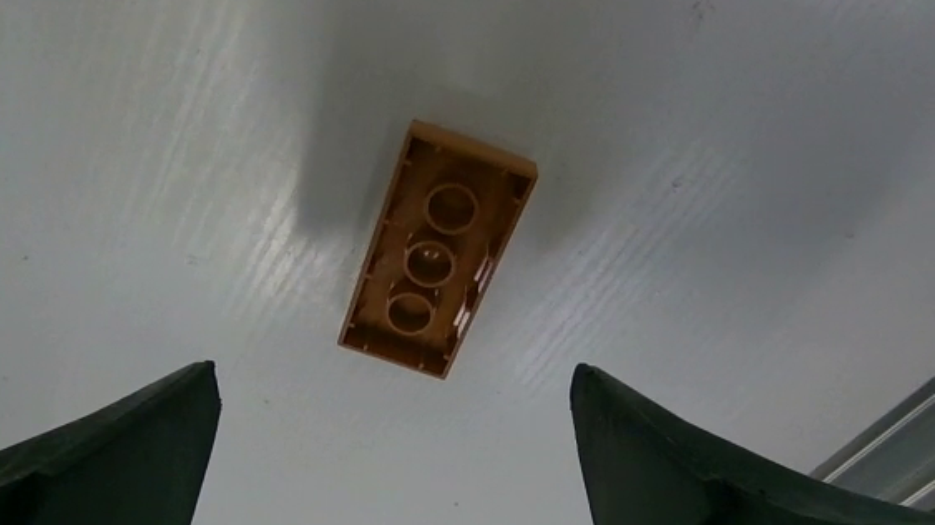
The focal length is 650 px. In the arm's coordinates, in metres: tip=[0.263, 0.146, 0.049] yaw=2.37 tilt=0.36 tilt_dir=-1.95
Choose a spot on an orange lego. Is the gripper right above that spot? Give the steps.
Orange lego: pixel (437, 250)
Going straight down, the gripper lands at: (412, 316)
Gap right in the picture ~ 0.006 m
Gap up in the picture ~ 0.018 m
Picture right, in the arm's axes = (cos(yaw), sin(yaw)) = (cos(2.37), sin(2.37)) = (-0.717, 0.697)
Picture up, in the arm's axes = (-sin(yaw), cos(yaw)) = (-0.697, -0.717)
Move = gap right * picture right + gap up * picture up = 0.006 * (-0.717, 0.697) + 0.018 * (-0.697, -0.717) = (-0.017, -0.009) m
New position = tip + move = (0.263, 0.146) + (-0.017, -0.009) = (0.246, 0.137) m
Distance to move = sqrt((-0.017)**2 + (-0.009)**2) = 0.019 m
Lined up (within 0.02 m)? 0.019 < 0.02, so yes
